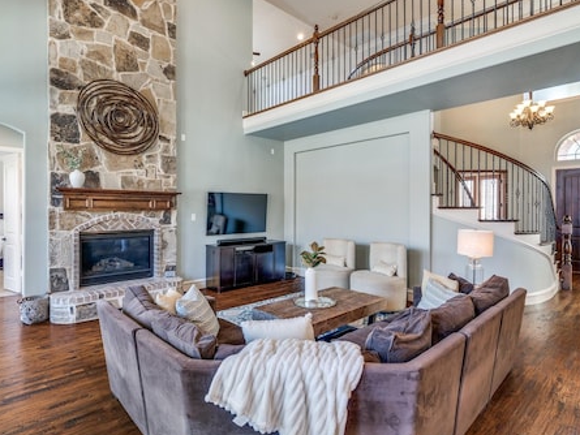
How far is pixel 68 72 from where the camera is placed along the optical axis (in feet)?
15.0

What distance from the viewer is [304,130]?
6.55m

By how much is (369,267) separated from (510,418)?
3.59 m

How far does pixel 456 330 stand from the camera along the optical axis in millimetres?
2157

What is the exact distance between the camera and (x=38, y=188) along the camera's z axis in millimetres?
4507

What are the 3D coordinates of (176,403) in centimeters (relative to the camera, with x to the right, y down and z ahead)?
(-53, 86, 167)

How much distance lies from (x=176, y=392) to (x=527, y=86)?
4900 mm

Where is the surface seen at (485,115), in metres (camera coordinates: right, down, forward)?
(4.53, -2.39, 8.28)

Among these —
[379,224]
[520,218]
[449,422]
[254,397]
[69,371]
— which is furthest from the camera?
[520,218]

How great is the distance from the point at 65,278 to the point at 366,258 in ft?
15.0

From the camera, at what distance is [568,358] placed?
3414 millimetres

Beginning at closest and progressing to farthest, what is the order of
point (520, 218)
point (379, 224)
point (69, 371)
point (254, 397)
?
1. point (254, 397)
2. point (69, 371)
3. point (379, 224)
4. point (520, 218)

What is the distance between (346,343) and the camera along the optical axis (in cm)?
169

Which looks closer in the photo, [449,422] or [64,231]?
[449,422]

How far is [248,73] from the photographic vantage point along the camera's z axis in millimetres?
6710

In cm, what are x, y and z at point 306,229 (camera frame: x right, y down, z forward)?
(34, 24, 721)

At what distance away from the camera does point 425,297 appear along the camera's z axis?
3.07 meters

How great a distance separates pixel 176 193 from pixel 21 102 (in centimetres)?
225

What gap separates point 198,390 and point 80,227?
400 centimetres

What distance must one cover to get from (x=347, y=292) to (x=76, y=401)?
282 centimetres

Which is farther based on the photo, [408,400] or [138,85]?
[138,85]

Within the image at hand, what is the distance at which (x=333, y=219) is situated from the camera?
6736mm

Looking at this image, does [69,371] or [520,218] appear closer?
[69,371]
